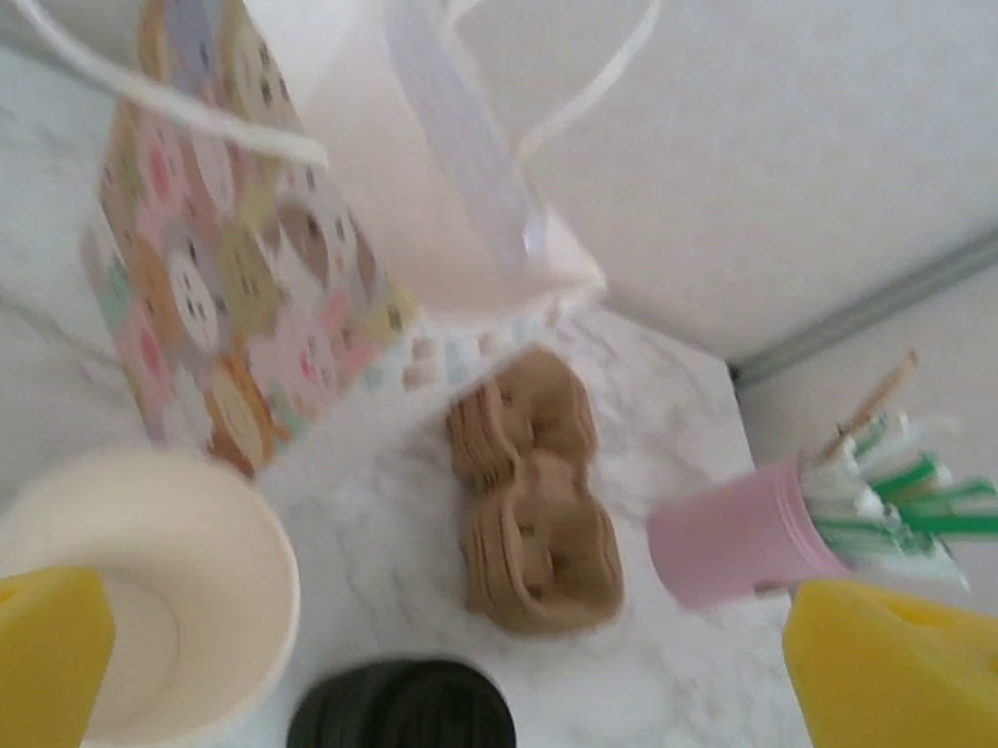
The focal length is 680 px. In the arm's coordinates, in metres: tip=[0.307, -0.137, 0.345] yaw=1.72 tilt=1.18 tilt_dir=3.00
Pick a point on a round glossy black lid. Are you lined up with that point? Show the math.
Round glossy black lid: at (442, 733)
Going straight down, the gripper lands at: (162, 716)
Offset right in the picture ~ 0.152 m
Offset up in the picture ~ 0.013 m, ignoring height (the point only appears below the landing spot because of the viewpoint)
Picture right, in the arm's axes = (cos(yaw), sin(yaw)) = (cos(1.72), sin(1.72)) = (-0.149, 0.989)
Picture up, in the arm's axes = (-sin(yaw), cos(yaw)) = (-0.989, -0.149)
Move = offset right * picture right + offset up * picture up = 0.152 * (-0.149, 0.989) + 0.013 * (-0.989, -0.149) = (-0.036, 0.148) m
New position = tip + move = (0.307, -0.137) + (-0.036, 0.148) = (0.271, 0.011) m
Length of the move = sqrt((-0.036)**2 + 0.148**2) = 0.152 m
Lined up (within 0.02 m)? 0.152 >= 0.02, so no
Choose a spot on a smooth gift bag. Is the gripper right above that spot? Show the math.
Smooth gift bag: at (301, 310)
Going straight down, the gripper lands at: (162, 716)
Offset right in the picture ~ 0.013 m
Offset up in the picture ~ 0.144 m
Picture right, in the arm's axes = (cos(yaw), sin(yaw)) = (cos(1.72), sin(1.72)) = (-0.149, 0.989)
Picture up, in the arm's axes = (-sin(yaw), cos(yaw)) = (-0.989, -0.149)
Move = offset right * picture right + offset up * picture up = 0.013 * (-0.149, 0.989) + 0.144 * (-0.989, -0.149) = (-0.144, -0.009) m
New position = tip + move = (0.307, -0.137) + (-0.144, -0.009) = (0.163, -0.146) m
Length of the move = sqrt((-0.144)**2 + (-0.009)**2) = 0.144 m
Lined up (within 0.02 m)? 0.144 >= 0.02, so no
